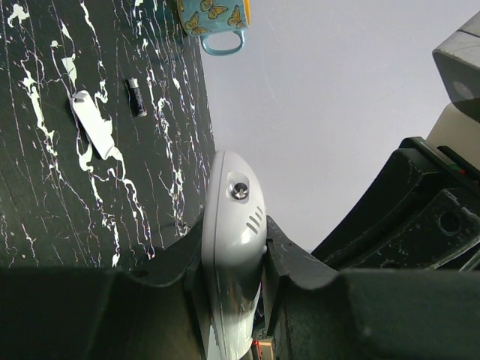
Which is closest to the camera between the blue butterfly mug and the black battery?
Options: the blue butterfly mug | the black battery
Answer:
the black battery
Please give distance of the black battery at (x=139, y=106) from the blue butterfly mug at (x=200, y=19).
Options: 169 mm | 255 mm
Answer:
255 mm
